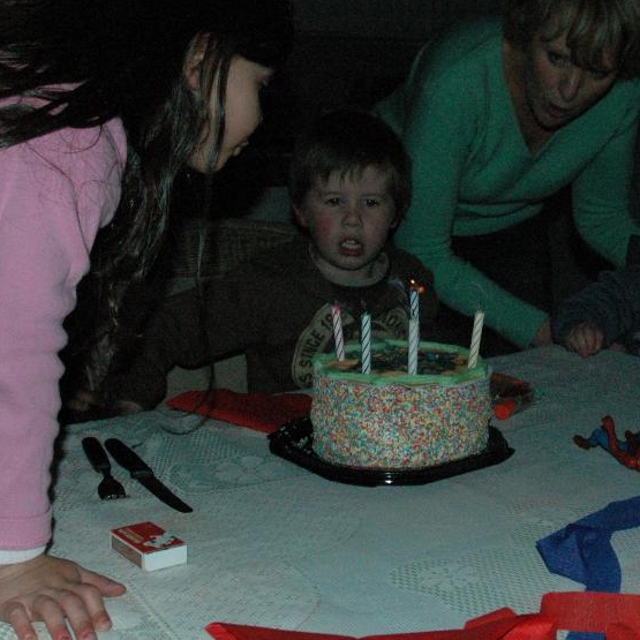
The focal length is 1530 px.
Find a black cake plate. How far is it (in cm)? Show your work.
Location: (307, 458)
Endpoints: (269, 445), (507, 458)
Apparent size = sqrt((507 - 269)^2 + (458 - 445)^2) = 238 px
True size: about 19.9 cm
Depth = focal length * true size / apparent size = 1530 * 19.9 / 238 = 127.9 cm
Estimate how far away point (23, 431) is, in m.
1.051
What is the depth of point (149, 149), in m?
1.238
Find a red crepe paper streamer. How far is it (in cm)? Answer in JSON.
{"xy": [519, 633], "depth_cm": 96.2}
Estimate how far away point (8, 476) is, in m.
1.040
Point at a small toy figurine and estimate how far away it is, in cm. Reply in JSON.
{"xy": [630, 445], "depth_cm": 129.5}
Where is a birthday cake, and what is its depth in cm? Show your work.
Location: (400, 407)
Endpoints: (310, 413), (491, 403)
Apparent size = sqrt((491 - 310)^2 + (413 - 403)^2) = 181 px
True size: about 14.9 cm
Depth = focal length * true size / apparent size = 1530 * 14.9 / 181 = 126.0 cm
